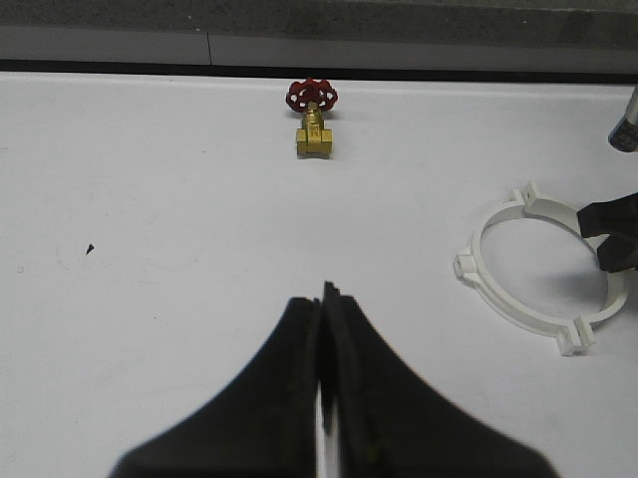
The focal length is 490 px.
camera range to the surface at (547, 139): 516 mm
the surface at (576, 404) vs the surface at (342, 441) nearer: The surface at (342, 441)
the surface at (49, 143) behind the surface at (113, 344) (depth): 114 mm
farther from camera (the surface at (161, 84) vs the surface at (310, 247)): The surface at (161, 84)
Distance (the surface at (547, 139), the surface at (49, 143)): 497 mm
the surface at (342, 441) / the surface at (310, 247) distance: 339 mm
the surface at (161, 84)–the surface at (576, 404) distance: 482 mm
